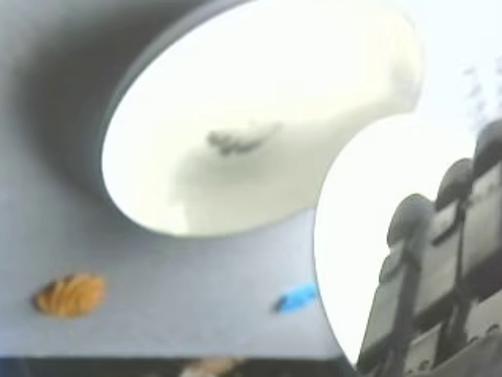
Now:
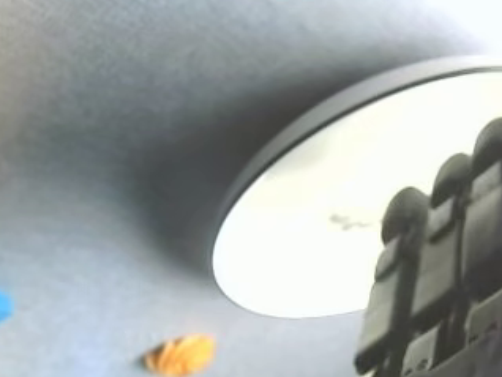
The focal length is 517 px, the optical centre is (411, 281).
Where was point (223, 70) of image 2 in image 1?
out of view
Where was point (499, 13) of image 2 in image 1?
out of view
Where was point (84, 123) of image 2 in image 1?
out of view
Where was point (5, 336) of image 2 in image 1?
out of view
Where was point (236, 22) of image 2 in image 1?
out of view
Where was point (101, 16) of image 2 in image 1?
out of view
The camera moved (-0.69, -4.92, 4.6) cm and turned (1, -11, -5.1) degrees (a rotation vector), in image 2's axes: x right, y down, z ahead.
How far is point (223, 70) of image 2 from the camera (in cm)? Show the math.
Same point in image 1: out of view, so can't triangulate
Depth by eye: about 16.9 cm
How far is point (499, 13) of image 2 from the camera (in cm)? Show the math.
Same point in image 1: out of view, so can't triangulate
Depth by eye: about 20.0 cm
